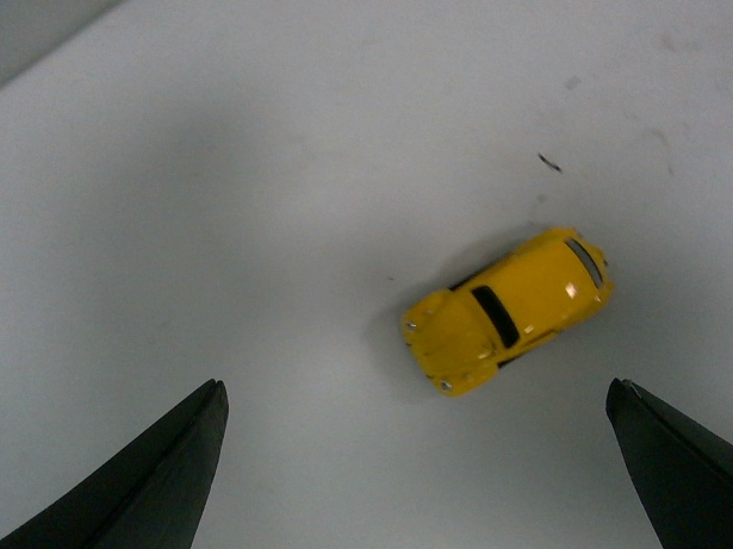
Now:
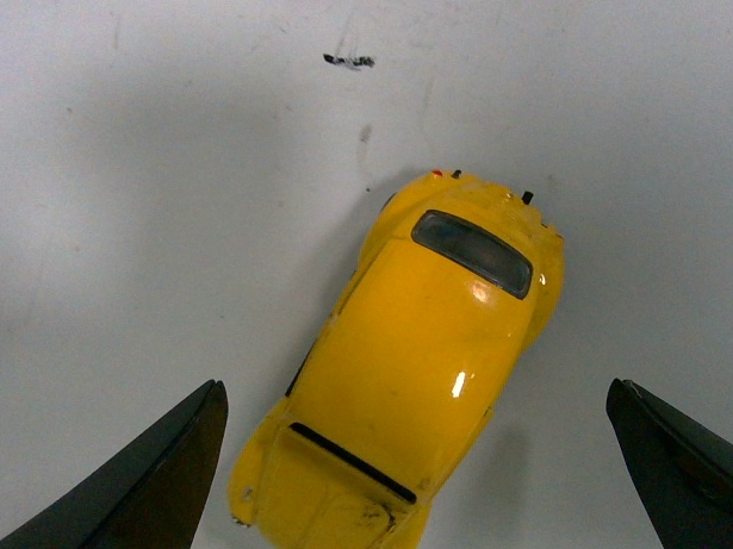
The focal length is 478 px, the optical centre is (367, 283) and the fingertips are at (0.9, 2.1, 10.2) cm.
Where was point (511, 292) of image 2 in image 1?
[595, 283]
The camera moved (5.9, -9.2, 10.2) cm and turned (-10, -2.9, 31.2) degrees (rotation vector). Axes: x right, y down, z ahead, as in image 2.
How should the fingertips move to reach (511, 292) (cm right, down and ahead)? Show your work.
Match in image 1: (595, 283)
Lens distortion: small
Corrected for the turn = (595, 283) rotated by (10, 2.9, -31.2) degrees = (575, 68)
Parallax in y = 68 - 292 = -224 px
Pixels from centre = 68 - 283 = -215 px
Depth = (focal length * move down - pixels from centre * move ahead) / parallax = (478 * (-9.2) - (-215) * 10.2) / (-224) = (-4397.6 - (-2193)) / (-224) = -2204.6 / (-224) = 9.8 cm
Right of the camera = (x - centre x) * depth / focal length = (511 - 367) * 9.8 / 478 = 3.0 cm
Down from the camera = (y - centre y) * depth / focal length = (292 - 283) * 9.8 / 478 = 0.2 cm
From the fingertips = (right, down, depth) - fingertips = (3.0, 0.2, 9.8) - (0.9, 2.1, 10.2) = (2.1, -1.9, -0.4) cm
Would closing now pinch that exact spot? no
